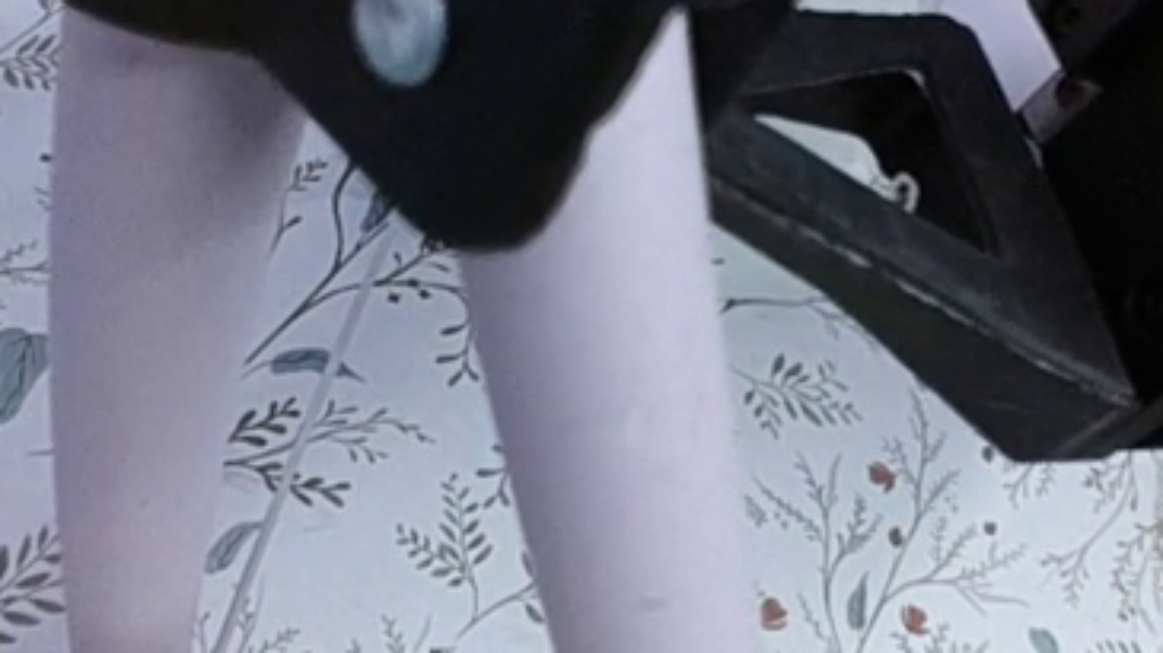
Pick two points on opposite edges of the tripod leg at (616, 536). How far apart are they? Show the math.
Physical size ~ 1.2 cm
Opposite edges: (529, 548), (744, 520)
Size in pixels = sqrt((744 - 529)**2 + (548 - 520)**2) = 217 px
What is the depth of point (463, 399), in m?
0.322
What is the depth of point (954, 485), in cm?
39.8
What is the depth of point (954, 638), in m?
0.347
